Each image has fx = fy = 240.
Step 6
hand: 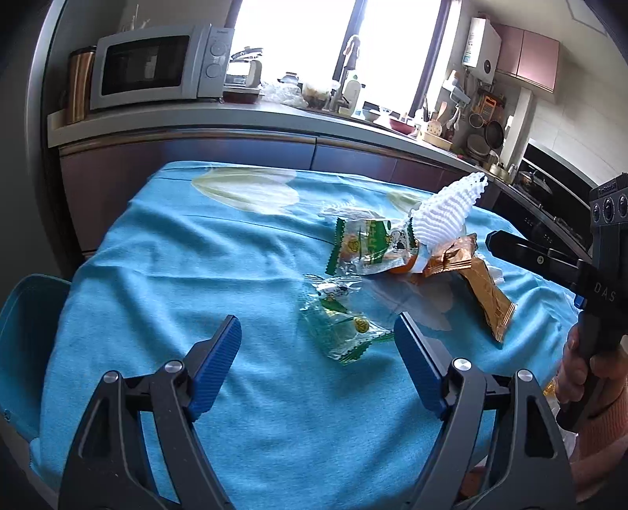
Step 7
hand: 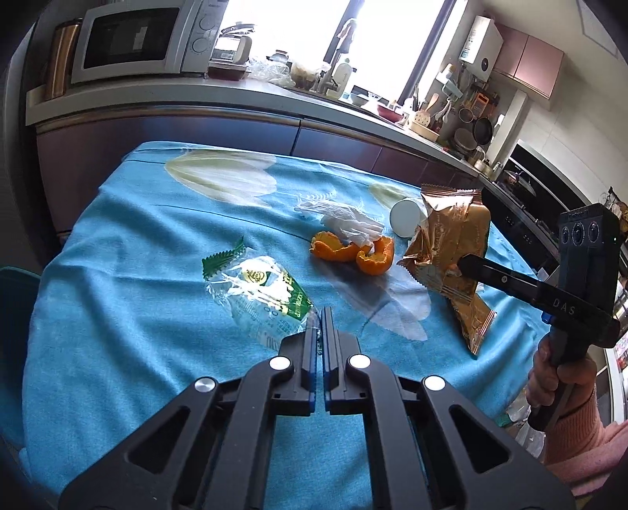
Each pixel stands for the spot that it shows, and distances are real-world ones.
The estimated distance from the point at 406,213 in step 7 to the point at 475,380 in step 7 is 22.8 centimetres.
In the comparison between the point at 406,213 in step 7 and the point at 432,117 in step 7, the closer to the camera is the point at 406,213 in step 7.
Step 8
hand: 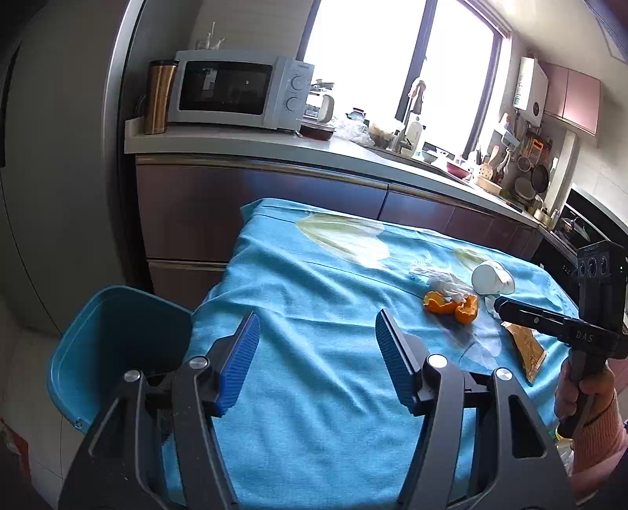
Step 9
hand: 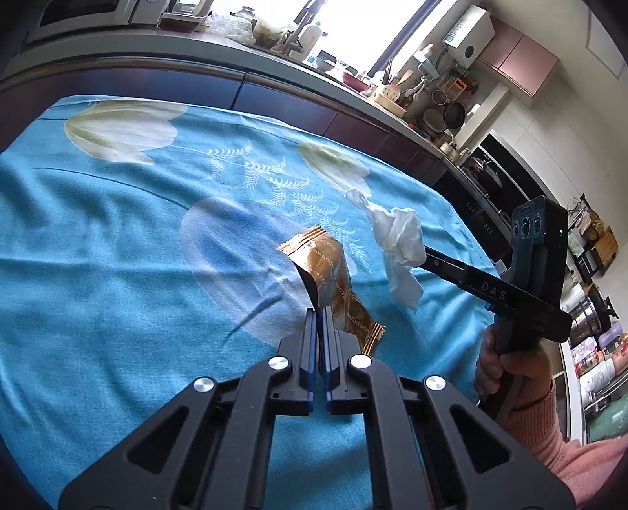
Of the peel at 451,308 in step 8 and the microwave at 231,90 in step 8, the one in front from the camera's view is the peel.
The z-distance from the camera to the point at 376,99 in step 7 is 119.8 centimetres.
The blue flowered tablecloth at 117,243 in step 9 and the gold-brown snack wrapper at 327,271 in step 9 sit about 13.6 centimetres from each other.
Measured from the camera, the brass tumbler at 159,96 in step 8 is 40.7 centimetres away.
